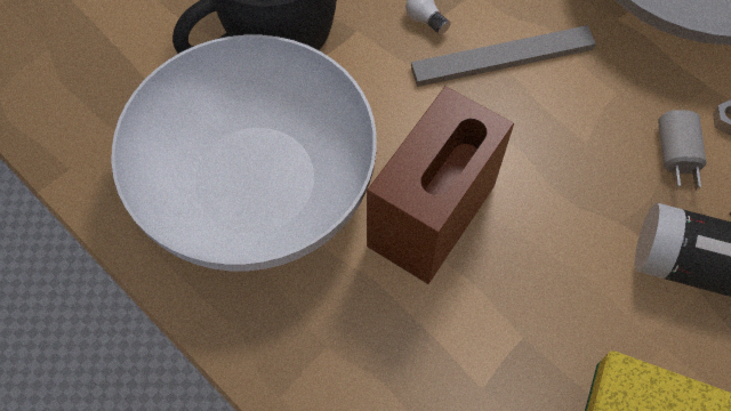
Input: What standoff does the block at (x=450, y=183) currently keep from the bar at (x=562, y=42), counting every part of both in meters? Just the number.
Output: 0.053
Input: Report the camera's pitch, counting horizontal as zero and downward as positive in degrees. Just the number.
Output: 64
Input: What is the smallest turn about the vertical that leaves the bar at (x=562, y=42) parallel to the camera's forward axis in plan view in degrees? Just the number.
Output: 76
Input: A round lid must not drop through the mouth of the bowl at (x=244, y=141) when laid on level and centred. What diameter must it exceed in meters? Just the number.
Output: 0.151
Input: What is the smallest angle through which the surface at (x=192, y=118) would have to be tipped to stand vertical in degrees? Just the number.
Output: 55
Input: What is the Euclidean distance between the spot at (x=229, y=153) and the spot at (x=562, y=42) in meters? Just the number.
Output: 0.241
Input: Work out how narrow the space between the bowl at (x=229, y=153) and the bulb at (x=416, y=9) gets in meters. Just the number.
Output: 0.090
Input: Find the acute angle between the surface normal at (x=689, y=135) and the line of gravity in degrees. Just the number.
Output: 2
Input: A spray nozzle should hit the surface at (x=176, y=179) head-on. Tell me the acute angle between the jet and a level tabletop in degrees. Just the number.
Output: 61
